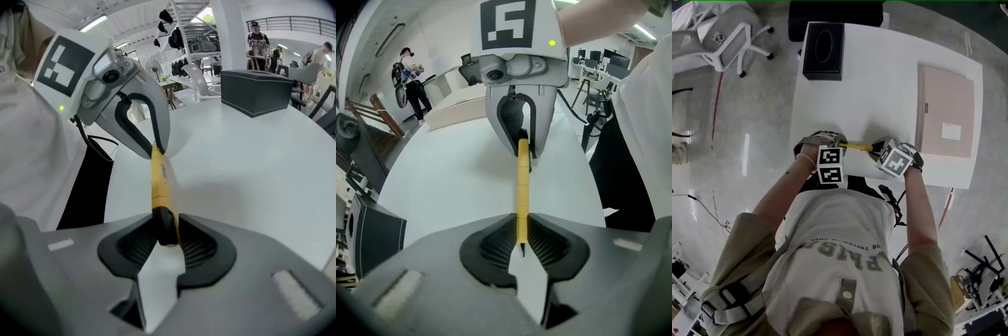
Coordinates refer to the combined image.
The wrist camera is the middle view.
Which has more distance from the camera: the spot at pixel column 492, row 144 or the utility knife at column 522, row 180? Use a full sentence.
Of the utility knife at column 522, row 180 and the spot at pixel column 492, row 144, the one farther from the camera is the spot at pixel column 492, row 144.
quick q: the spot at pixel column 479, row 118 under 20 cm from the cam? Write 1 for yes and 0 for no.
0
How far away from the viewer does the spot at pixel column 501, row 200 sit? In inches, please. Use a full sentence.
The z-distance from the camera to the spot at pixel column 501, row 200 is 5.5 in.
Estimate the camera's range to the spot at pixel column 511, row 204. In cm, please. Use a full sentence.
The distance from the camera to the spot at pixel column 511, row 204 is 13.3 cm.
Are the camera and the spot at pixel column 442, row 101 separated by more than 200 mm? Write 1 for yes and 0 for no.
1
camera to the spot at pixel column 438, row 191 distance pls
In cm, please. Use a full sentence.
In this image, the depth of the spot at pixel column 438, row 191 is roughly 17.2 cm.
